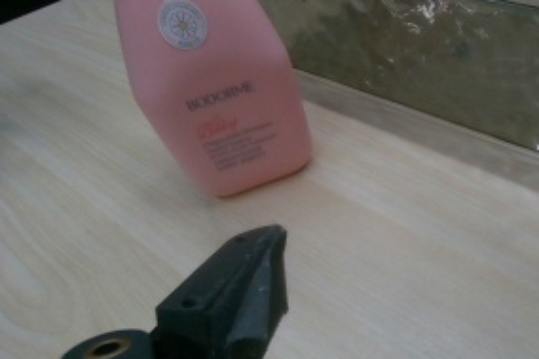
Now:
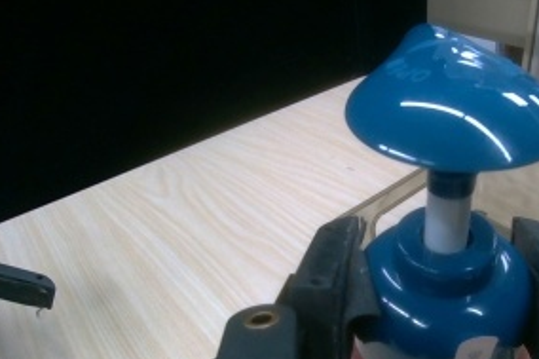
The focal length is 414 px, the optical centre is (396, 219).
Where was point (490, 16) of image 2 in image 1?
out of view
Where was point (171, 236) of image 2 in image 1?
[97, 44]
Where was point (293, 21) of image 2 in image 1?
out of view
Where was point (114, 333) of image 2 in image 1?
[56, 107]
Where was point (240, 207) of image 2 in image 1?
hidden
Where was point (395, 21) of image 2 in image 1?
out of view
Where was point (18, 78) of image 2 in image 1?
out of view
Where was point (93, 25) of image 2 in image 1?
out of view
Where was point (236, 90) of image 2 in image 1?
out of view
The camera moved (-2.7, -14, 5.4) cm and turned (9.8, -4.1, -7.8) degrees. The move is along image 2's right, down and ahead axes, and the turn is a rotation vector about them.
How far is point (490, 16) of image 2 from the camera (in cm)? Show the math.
Match in image 1: out of view, so can't triangulate
Estimated depth ≈ 166.9 cm
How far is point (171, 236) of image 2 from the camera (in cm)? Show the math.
Match in image 1: (97, 44)
Lens distortion: small
With the camera's turn undone = (97, 44) rotated by (-9.8, 4.1, 7.8) degrees = (175, 96)
Parallax in y = 96 - 236 = -140 px
Pixels from centre = 96 - 219 = -123 px
Depth = (focal length * move down - pixels from centre * move ahead) / parallax = (414 * (-14) - (-123) * 5.4) / (-140) = (-5796 - (-664.2)) / (-140) = -5131.8 / (-140) = 36.7 cm
